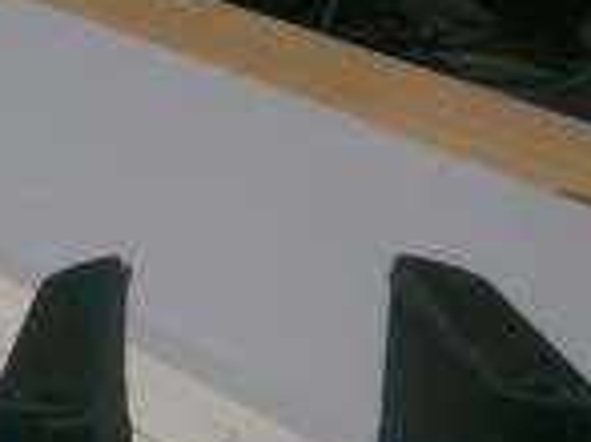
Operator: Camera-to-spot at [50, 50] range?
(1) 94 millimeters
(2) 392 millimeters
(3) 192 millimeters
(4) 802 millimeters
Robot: (2)
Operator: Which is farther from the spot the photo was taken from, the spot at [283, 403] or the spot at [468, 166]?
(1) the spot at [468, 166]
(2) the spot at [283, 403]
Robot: (1)
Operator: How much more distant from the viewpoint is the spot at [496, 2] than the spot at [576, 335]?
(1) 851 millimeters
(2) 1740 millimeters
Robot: (2)
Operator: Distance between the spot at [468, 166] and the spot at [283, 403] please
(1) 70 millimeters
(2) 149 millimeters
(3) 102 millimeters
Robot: (2)
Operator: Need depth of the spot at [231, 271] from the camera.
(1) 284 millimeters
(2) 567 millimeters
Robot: (1)
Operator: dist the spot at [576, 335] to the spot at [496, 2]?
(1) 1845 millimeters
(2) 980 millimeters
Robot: (1)
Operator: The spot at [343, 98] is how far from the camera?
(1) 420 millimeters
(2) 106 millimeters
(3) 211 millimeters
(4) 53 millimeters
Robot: (1)
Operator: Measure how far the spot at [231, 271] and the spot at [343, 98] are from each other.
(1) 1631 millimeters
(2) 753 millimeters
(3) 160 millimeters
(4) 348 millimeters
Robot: (3)
